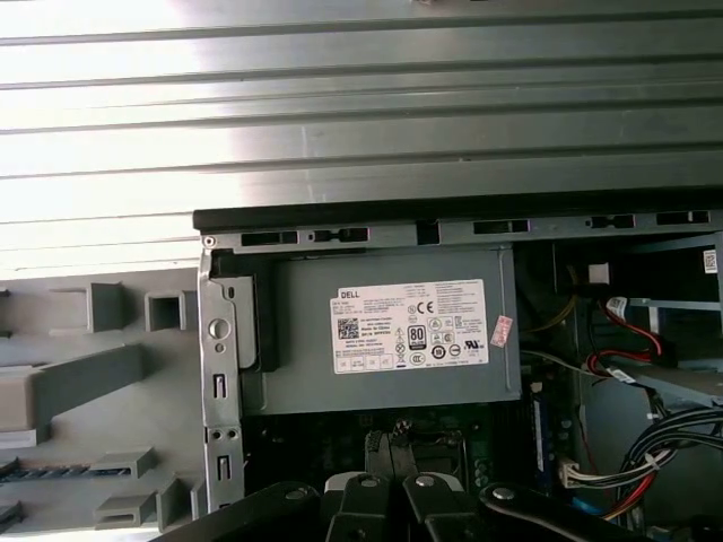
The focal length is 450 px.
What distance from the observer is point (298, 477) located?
0.34 meters

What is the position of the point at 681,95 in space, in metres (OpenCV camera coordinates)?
(0.283, -0.160, 0.388)

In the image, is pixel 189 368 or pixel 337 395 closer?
pixel 337 395

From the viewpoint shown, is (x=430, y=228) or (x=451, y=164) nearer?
(x=430, y=228)

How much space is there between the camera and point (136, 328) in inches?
14.62

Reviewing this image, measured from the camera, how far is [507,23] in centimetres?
38.9

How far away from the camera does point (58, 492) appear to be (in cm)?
36.5

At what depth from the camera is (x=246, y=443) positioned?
0.704 ft

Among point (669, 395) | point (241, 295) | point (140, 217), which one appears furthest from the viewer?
point (140, 217)

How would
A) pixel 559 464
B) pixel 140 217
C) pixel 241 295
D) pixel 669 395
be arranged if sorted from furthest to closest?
pixel 140 217
pixel 559 464
pixel 669 395
pixel 241 295

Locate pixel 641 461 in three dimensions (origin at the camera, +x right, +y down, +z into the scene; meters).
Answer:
(0.202, 0.132, 0.317)

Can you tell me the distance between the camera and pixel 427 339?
22.4 cm

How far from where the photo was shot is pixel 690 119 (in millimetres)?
388

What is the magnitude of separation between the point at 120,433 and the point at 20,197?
0.717 ft

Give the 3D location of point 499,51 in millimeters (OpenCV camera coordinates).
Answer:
(122, -198, 388)

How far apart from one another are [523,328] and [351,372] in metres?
0.21

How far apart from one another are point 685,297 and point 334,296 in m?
0.20

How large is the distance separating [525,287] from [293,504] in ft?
1.06

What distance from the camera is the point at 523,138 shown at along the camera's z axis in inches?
15.19

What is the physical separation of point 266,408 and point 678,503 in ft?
1.23

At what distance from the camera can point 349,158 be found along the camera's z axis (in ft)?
1.26

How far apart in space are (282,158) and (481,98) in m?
0.18

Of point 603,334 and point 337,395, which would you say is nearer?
point 337,395
